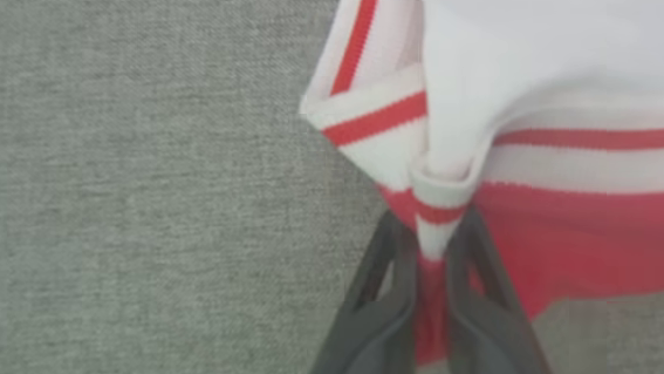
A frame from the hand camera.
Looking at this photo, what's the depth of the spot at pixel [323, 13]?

Depth: 0.152m.

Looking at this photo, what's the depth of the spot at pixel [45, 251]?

Depth: 0.146m.

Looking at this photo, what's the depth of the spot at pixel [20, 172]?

Depth: 0.151m.

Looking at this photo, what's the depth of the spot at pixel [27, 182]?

Depth: 0.150m.

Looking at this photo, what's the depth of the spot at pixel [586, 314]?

Depth: 0.129m.

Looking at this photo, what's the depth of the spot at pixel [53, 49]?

Depth: 0.158m.

